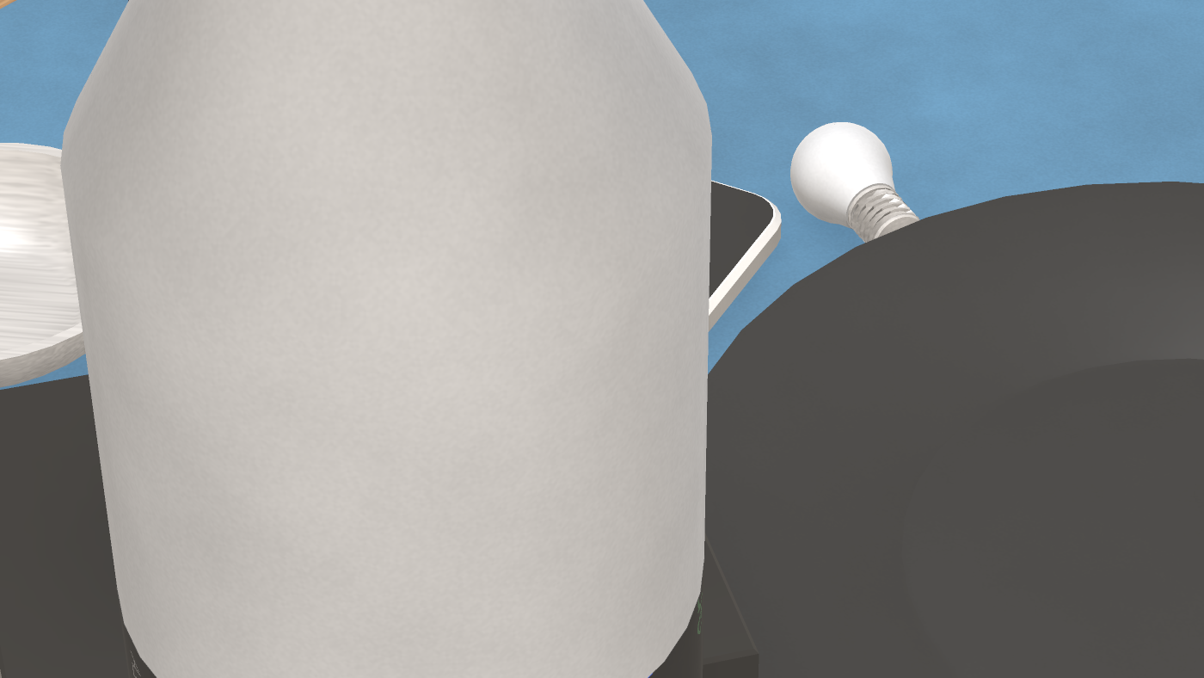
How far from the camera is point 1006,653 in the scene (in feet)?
2.27

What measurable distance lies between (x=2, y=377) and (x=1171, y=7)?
1.114 feet

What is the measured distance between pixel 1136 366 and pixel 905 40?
15.0cm

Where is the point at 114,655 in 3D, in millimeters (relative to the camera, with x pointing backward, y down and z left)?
(-602, 58, 89)

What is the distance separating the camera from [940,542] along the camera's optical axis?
2.360 ft

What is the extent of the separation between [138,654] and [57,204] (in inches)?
13.38

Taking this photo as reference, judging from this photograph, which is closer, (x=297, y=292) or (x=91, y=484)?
(x=297, y=292)

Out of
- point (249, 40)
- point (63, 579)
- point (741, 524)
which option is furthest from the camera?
point (741, 524)

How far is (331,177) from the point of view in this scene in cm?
40.8

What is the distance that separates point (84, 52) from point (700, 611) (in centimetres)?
43.3

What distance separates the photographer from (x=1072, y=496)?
73.1cm

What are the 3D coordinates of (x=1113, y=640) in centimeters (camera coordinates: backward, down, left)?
(-69.5, 6.4, -10.8)

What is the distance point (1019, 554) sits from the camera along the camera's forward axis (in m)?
0.72

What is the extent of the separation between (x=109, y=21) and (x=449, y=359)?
0.49m

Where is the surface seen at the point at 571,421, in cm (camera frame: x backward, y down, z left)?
(-43.1, 1.1, 0.4)

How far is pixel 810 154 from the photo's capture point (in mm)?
803

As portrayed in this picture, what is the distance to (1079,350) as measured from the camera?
76.8 cm

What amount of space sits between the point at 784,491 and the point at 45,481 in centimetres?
16.9

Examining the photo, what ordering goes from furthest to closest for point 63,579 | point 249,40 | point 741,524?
point 741,524 → point 63,579 → point 249,40

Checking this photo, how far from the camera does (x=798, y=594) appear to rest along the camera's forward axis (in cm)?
69.5

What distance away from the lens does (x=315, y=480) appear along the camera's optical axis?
42.7cm

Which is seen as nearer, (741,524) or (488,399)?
(488,399)

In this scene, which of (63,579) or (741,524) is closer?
(63,579)
